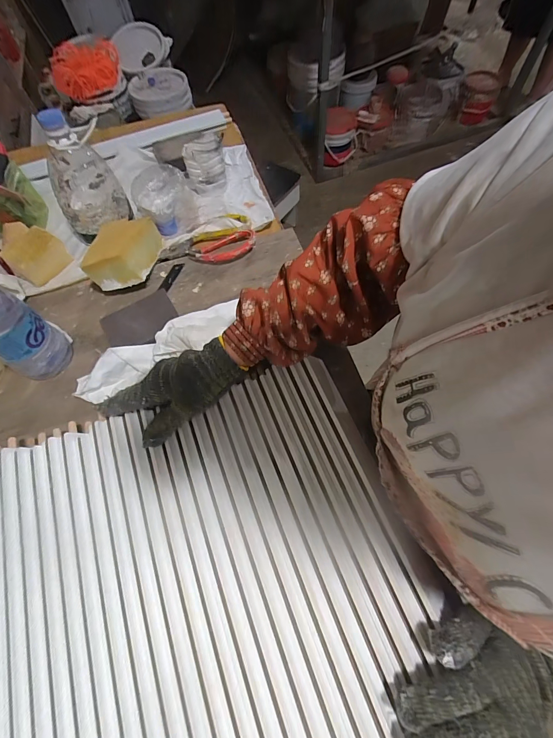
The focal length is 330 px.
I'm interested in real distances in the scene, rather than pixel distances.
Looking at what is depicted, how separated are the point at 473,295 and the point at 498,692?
0.287 meters

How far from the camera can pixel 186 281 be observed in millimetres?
507

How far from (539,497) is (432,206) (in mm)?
198

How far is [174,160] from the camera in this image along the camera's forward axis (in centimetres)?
59.5

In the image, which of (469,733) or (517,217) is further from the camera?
(469,733)

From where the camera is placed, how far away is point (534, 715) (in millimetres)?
237

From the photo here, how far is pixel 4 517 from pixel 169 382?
22.3 centimetres

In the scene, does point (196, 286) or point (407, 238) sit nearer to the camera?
point (407, 238)

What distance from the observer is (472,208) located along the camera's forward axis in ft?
0.682

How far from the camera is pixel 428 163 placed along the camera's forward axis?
188.4 cm

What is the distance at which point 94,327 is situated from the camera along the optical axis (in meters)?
0.478

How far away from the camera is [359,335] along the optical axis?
1.229ft

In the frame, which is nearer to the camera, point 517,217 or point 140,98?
point 517,217

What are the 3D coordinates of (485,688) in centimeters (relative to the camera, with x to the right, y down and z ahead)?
(15.2, 23.3, 24.1)

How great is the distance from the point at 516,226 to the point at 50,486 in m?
0.460

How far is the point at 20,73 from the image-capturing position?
158.8 cm

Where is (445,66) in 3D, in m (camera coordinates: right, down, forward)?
(0.882, -1.580, 1.722)

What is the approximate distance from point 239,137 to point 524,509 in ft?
2.577

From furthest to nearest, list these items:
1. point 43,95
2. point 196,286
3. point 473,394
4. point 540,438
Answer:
point 43,95 > point 196,286 > point 473,394 > point 540,438

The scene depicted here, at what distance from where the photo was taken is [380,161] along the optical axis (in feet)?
5.962

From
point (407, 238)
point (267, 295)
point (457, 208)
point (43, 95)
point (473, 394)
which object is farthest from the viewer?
point (43, 95)

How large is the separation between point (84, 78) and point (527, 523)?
2056 mm

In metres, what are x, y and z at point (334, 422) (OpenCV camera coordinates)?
(0.066, 0.061, 0.376)
